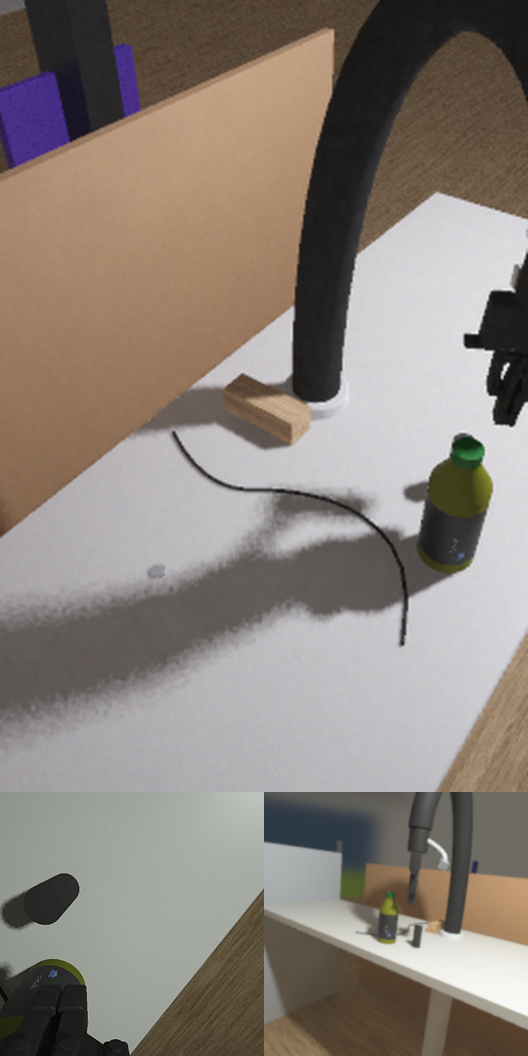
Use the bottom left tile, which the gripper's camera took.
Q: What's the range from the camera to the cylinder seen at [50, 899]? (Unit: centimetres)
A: 17.9cm
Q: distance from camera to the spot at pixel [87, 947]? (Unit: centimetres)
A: 26.4cm
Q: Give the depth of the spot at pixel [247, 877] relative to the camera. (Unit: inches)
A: 9.9in
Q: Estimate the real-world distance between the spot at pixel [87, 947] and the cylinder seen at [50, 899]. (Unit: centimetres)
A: 9.4cm
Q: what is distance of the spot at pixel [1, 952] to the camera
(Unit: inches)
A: 10.4in
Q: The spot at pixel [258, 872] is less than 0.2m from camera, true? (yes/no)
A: No
